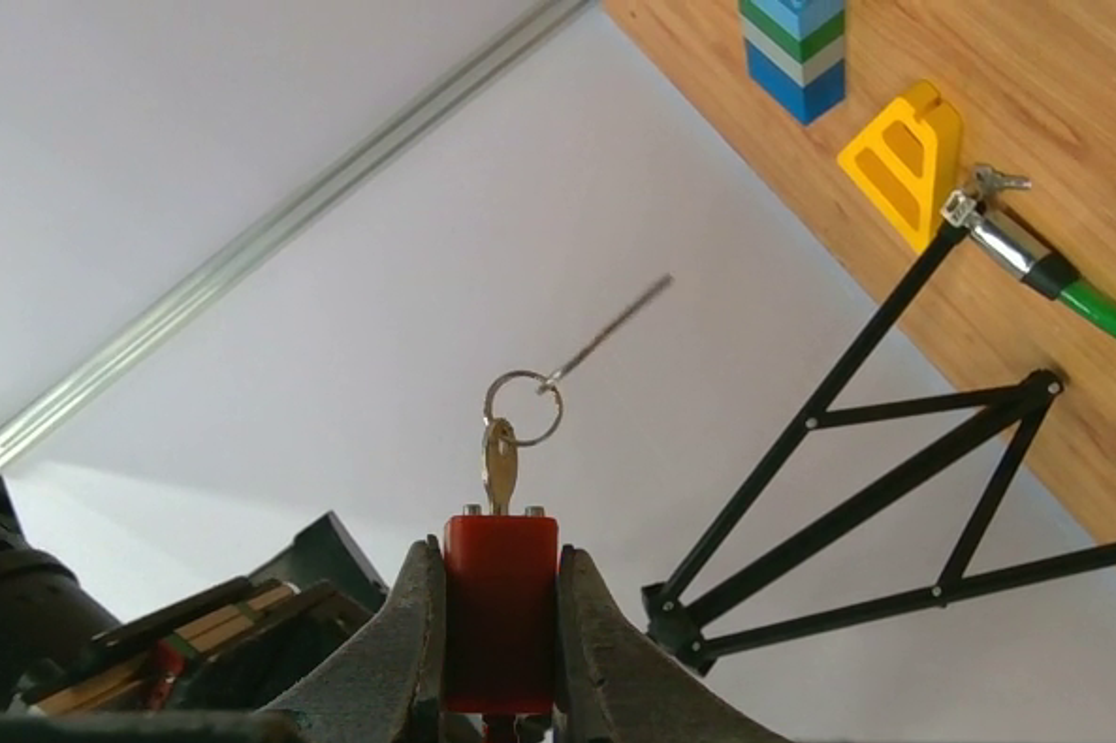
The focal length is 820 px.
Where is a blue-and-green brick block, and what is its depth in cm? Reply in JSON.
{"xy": [795, 42], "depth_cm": 48.1}
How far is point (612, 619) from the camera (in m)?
0.107
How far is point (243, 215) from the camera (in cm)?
94.5
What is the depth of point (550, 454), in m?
0.817
